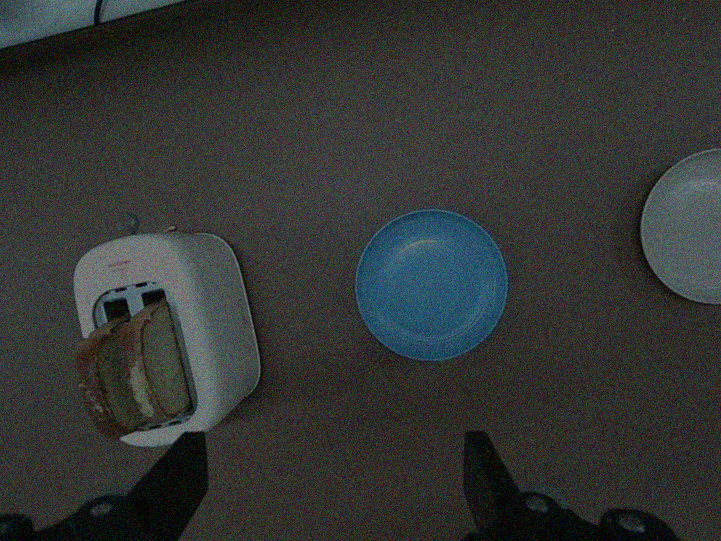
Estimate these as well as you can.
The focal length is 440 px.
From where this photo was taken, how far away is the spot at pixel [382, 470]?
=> 0.611 meters
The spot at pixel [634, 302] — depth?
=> 0.585 meters
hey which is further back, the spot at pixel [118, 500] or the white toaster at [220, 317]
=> The white toaster at [220, 317]
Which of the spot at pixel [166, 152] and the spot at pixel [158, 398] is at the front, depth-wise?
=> The spot at pixel [158, 398]
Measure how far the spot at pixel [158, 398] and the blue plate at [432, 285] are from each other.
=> 0.353 meters
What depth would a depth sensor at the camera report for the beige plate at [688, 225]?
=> 0.569 meters
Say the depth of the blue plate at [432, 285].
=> 0.587 meters
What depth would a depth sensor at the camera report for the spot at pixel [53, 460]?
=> 0.629 meters
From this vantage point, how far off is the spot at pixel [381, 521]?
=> 0.615 meters
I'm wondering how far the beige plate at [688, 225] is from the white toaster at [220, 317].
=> 0.604 meters
